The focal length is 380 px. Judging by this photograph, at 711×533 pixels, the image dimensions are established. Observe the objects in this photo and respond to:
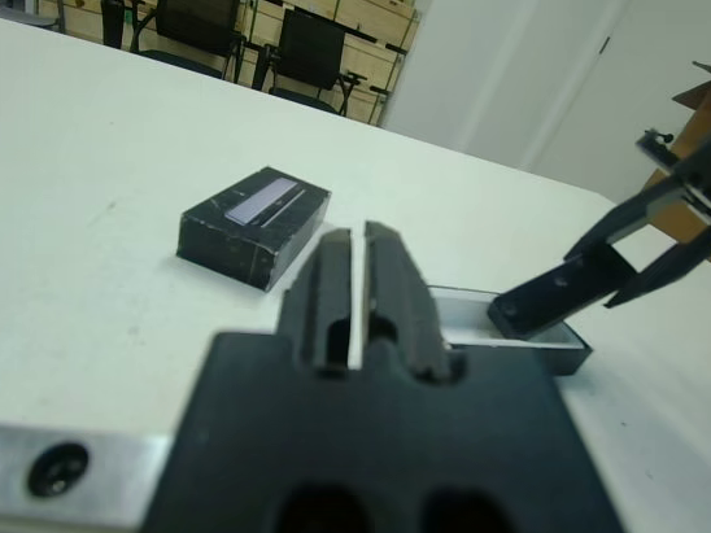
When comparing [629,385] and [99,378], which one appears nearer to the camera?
[99,378]

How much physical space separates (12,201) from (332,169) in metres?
0.21

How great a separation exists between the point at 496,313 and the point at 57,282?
0.18 meters

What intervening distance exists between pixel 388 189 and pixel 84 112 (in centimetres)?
22.3

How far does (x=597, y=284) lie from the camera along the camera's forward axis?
0.559 feet

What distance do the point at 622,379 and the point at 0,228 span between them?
0.28m

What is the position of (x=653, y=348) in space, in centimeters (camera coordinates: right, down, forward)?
(18.5, 5.1, 23.8)

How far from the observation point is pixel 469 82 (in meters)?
1.71

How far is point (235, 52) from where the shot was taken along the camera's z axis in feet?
4.26

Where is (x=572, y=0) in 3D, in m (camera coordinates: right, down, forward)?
(0.888, -1.088, 1.560)

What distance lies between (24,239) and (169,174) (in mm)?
90

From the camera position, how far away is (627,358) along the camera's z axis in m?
0.21

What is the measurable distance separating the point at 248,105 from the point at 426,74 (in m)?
1.50

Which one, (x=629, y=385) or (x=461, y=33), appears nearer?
(x=629, y=385)

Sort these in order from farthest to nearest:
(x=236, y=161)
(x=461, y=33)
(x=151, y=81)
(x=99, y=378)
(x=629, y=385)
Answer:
(x=461, y=33) → (x=151, y=81) → (x=236, y=161) → (x=629, y=385) → (x=99, y=378)

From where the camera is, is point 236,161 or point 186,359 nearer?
point 186,359

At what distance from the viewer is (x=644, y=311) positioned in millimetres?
281

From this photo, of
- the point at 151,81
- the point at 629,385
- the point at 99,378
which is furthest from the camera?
the point at 151,81

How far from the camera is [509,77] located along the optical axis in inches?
67.10

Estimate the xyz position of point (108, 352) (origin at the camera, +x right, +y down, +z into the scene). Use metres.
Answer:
(-0.072, 0.025, 0.111)

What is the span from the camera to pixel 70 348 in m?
0.11

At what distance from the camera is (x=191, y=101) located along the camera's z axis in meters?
0.35

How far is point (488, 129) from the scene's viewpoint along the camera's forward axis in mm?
1813
